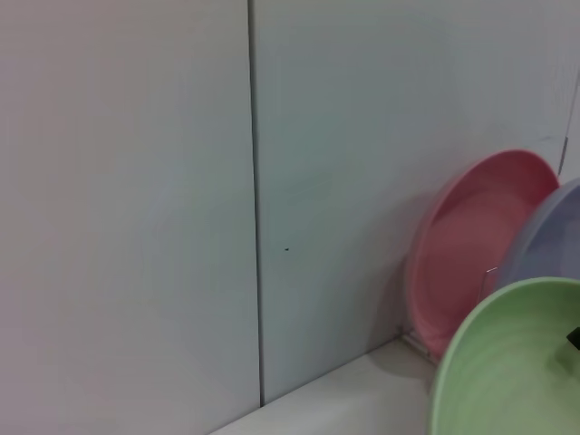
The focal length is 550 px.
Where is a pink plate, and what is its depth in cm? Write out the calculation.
Location: (471, 246)
Edges: (411, 319), (526, 151)
Size in the image = sqrt((526 - 411)^2 + (319 - 151)^2) = 204 px
Actual size: about 17.1 cm
Distance = focal length * actual size / size in the image = 550 * 17.1 / 204 = 46.1 cm
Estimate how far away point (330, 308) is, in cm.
47.0
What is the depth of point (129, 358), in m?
0.364
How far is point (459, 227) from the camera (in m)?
0.488
